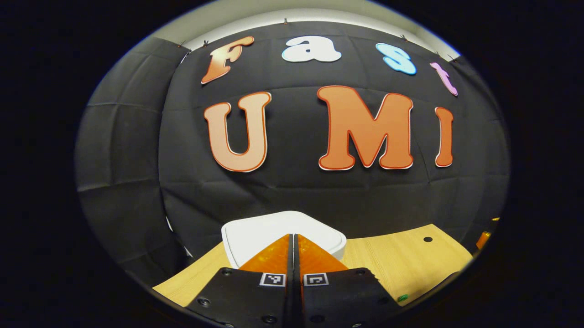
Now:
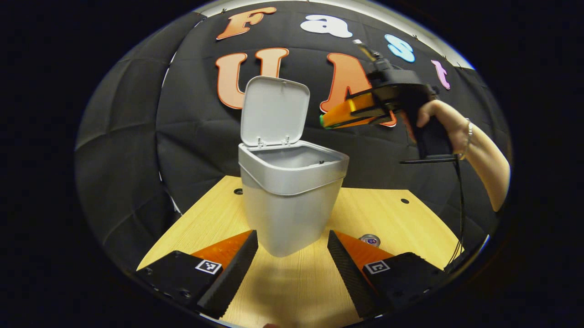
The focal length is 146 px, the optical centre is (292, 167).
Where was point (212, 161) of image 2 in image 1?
[219, 219]
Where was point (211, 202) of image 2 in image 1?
[217, 261]
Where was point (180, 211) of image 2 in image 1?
[193, 256]
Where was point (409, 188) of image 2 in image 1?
[433, 222]
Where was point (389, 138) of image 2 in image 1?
[406, 180]
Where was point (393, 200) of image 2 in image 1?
[415, 241]
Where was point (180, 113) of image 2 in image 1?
[180, 172]
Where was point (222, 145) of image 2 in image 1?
[225, 205]
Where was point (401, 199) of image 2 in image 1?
[424, 238]
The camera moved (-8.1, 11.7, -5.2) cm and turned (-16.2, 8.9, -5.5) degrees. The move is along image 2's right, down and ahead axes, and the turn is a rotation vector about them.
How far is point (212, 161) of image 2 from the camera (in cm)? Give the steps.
Match in image 1: (219, 219)
Lens distortion: too large to triangulate
Depth by eye ≈ 67.5 cm
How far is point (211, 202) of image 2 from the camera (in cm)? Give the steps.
Match in image 1: (217, 261)
Lens distortion: too large to triangulate
Depth by eye ≈ 52.0 cm
